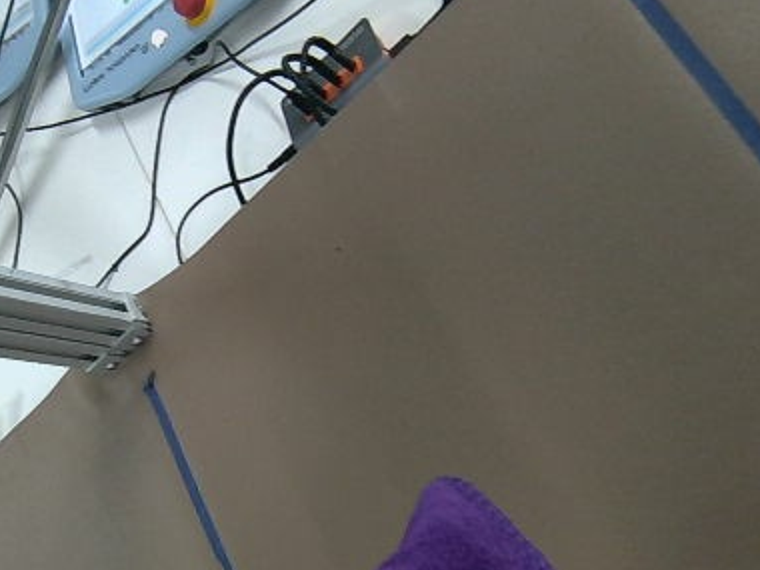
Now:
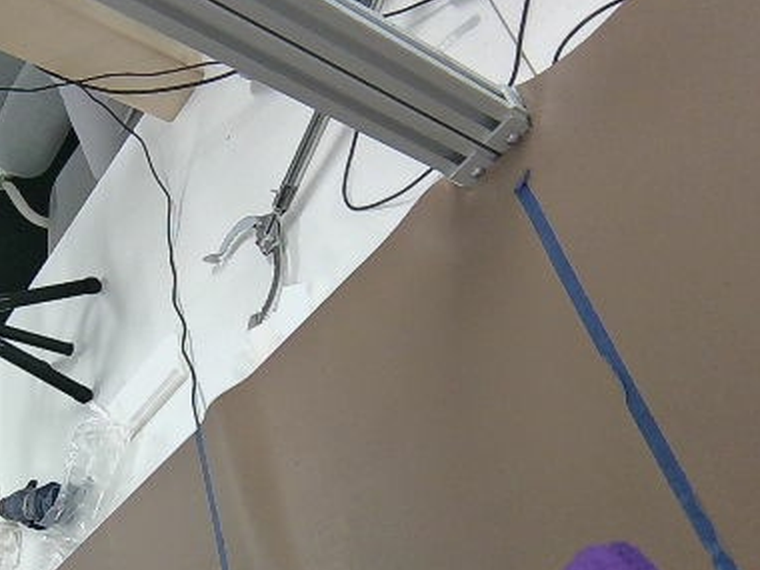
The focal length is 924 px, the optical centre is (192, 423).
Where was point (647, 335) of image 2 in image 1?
[248, 546]
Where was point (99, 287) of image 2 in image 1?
out of view
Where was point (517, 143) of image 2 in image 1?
[141, 343]
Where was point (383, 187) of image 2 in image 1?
hidden
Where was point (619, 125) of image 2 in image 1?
[220, 347]
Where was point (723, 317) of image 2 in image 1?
[299, 544]
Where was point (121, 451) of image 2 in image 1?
out of view
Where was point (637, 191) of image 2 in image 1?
[235, 413]
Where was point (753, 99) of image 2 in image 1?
[314, 355]
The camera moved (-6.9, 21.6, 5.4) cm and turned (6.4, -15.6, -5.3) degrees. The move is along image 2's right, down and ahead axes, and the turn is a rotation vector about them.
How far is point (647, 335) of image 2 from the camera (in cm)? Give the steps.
In image 1: (248, 546)
Lens distortion: small
With the camera's turn undone = (248, 546) rotated by (-6.4, 15.6, 5.3) degrees = (498, 681)
Disparity in y = 681 - 335 = 346 px
Pixels from centre = 681 - 423 = 258 px
Depth = (focal length × move down - pixels from centre × move ahead) / disparity = (924 × 21.6 - 258 × 5.4) / 346 = (19958.4 - 1393.2) / 346 = 18565.2 / 346 = 53.7 cm
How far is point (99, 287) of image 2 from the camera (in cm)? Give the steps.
In image 1: out of view, so can't triangulate
Depth by eye ≈ 143.7 cm
